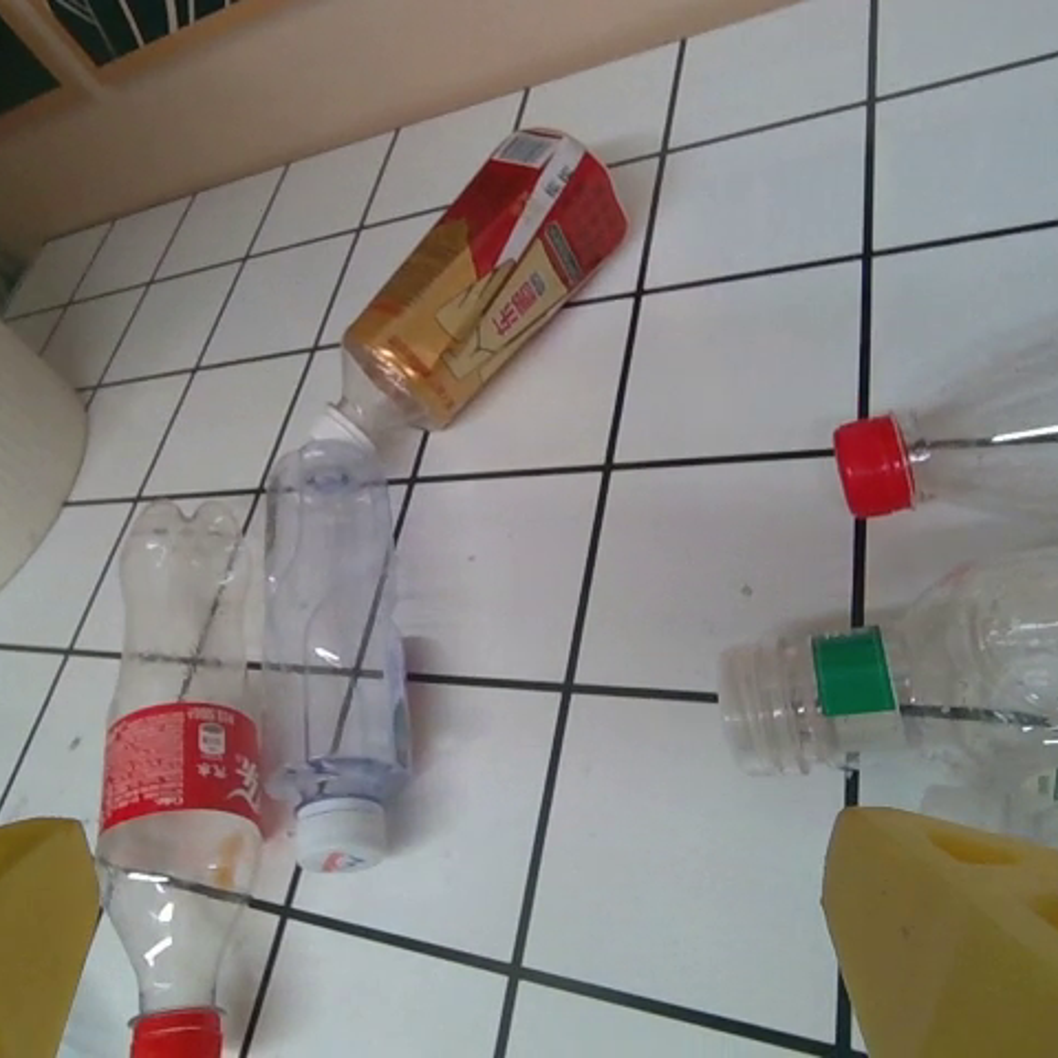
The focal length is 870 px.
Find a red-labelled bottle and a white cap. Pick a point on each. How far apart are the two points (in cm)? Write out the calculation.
Red-labelled bottle: at (177, 849), depth ≈ 32.1 cm
White cap: at (338, 827), depth ≈ 30.0 cm
Gap across the image ≈ 6.4 cm
Depth gap = 32.1 − 30.0 = 2.1 cm
Distance = √(gap across the image² + depth gap²) = √(6.4² + 2.1²) = 6.7 cm
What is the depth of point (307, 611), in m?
0.353
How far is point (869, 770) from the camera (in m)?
0.268
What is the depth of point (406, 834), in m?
0.332
